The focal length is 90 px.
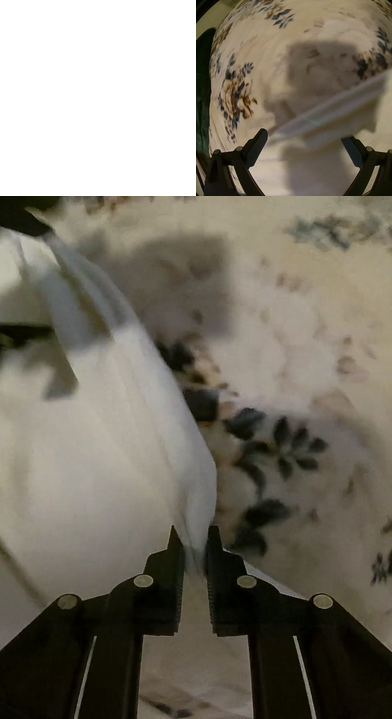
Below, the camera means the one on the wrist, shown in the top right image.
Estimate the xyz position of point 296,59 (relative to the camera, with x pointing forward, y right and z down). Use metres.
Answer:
(0.164, 0.003, -0.073)

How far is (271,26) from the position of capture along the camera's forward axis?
20.5cm

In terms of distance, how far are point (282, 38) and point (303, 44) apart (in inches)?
2.55

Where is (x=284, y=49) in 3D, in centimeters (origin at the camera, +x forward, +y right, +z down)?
(17.9, -2.2, -10.3)

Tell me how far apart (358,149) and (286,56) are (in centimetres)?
19.2

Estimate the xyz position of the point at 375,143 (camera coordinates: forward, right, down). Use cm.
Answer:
(9.6, 13.6, 7.7)

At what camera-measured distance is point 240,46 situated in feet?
0.833

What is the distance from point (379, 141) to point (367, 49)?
0.522 ft

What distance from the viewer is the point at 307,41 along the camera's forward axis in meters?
0.157

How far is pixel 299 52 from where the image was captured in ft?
0.533

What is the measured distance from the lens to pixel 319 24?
147mm

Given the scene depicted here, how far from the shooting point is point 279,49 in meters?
0.185

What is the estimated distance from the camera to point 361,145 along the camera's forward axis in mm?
72

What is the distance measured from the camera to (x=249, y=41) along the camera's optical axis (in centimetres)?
23.4

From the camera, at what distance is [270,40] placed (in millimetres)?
201

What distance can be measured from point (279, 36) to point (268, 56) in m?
0.056
